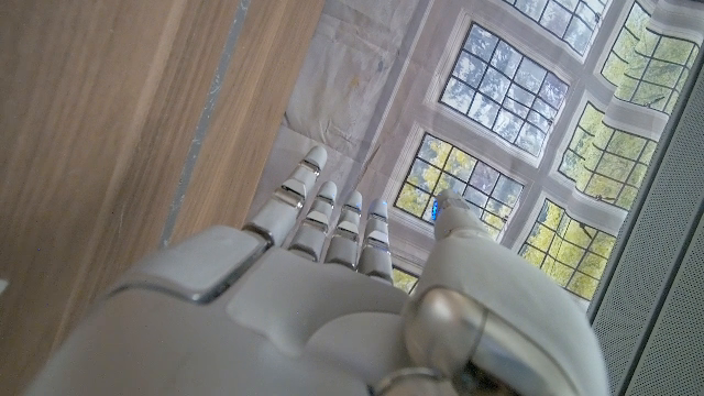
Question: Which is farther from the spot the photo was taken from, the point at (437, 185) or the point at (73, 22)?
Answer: I think the point at (437, 185).

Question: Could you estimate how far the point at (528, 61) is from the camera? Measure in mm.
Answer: Approximately 546 mm.

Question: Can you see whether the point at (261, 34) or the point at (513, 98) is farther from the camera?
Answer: I'd go with the point at (513, 98).

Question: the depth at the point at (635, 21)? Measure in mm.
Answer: Looks like 578 mm.

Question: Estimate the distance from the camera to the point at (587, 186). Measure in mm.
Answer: The point at (587, 186) sits about 646 mm away.

